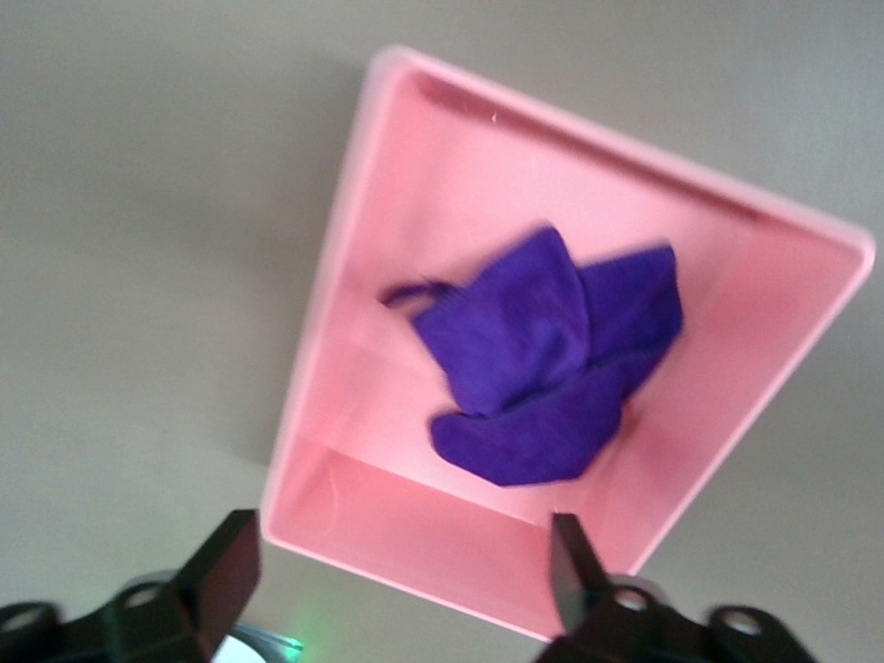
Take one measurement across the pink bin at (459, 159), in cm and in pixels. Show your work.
Physical span ≈ 25.2 cm
Edges: (315, 286), (728, 450)
Apparent span = √((728 − 315)² + (450 − 286)²) = 444 px
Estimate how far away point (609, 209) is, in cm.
34.7
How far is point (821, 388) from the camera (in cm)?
38.1
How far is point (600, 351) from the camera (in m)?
0.38
